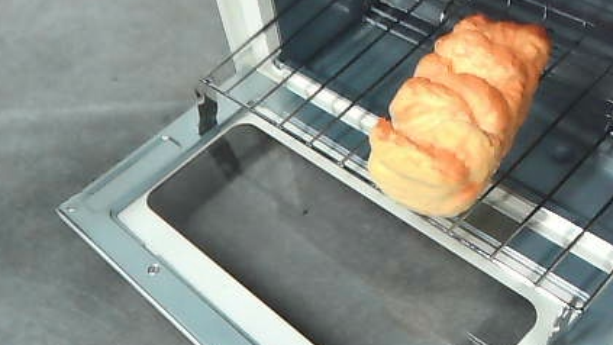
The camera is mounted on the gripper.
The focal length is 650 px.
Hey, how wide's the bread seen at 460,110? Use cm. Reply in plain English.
A grasp on the bread seen at 460,110 requires a jaw opening of about 6 centimetres.
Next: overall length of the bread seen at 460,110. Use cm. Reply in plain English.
The real-world length of the bread seen at 460,110 comes to approximately 10 centimetres.
